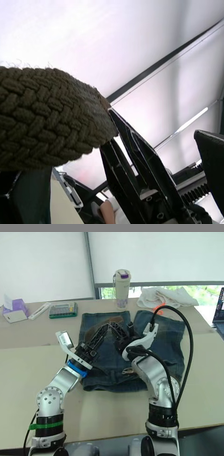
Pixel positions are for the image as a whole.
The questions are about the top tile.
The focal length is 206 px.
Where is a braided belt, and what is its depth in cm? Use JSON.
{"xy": [13, 119], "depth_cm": 6.1}
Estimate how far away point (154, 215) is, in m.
0.13
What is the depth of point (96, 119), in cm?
7.4
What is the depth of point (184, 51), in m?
1.38
